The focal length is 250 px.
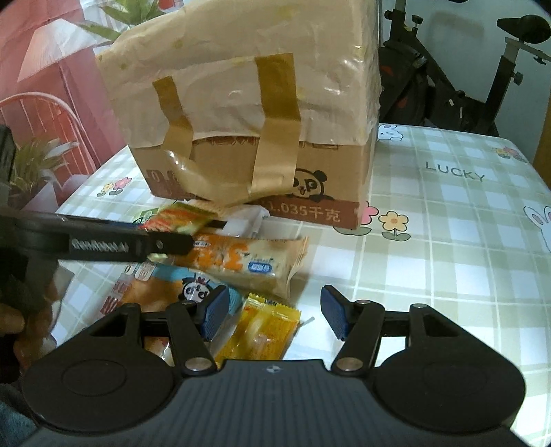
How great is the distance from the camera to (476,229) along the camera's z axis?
202 millimetres

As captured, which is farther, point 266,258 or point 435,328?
point 266,258

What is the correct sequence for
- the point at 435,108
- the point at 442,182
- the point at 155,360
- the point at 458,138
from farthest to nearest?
1. the point at 435,108
2. the point at 458,138
3. the point at 442,182
4. the point at 155,360

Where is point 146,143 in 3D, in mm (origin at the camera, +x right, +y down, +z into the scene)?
(-146, -97, 261)

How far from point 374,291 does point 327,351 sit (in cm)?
6.1

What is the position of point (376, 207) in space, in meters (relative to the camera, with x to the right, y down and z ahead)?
(0.108, -0.020, 0.253)

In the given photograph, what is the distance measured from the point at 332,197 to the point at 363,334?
0.161 meters

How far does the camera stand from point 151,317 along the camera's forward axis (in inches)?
3.20

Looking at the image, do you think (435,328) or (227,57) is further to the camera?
(227,57)

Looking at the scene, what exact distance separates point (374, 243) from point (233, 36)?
0.676ft

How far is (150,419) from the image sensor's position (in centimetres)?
3.5

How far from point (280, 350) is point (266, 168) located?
127 mm

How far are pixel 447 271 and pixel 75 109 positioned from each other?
755 millimetres

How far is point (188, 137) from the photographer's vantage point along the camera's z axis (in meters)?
0.227

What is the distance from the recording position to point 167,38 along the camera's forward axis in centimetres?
15.3

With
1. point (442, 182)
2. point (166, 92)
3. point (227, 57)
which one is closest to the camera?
point (227, 57)

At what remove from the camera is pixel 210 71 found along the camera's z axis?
0.169m

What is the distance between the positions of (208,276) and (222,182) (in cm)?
7.3

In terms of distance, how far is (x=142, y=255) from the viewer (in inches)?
5.83

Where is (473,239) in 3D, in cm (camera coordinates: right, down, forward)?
(19.6, 1.2, 19.6)

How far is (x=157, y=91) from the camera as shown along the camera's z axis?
201 mm

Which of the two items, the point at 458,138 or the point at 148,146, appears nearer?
the point at 148,146

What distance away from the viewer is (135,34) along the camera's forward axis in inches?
6.29
